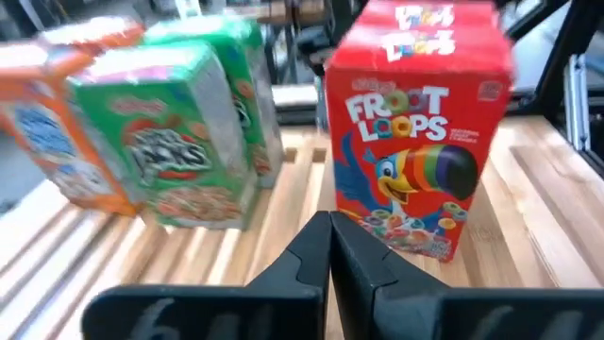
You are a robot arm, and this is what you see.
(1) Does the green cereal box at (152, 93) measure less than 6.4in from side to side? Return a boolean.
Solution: True
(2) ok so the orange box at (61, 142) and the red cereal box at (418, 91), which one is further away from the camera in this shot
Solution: The orange box.
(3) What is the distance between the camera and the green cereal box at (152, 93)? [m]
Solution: 0.154m.
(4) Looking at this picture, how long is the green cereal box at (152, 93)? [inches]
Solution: 4.9in.
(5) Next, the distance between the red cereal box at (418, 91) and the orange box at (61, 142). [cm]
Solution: 23.0cm.
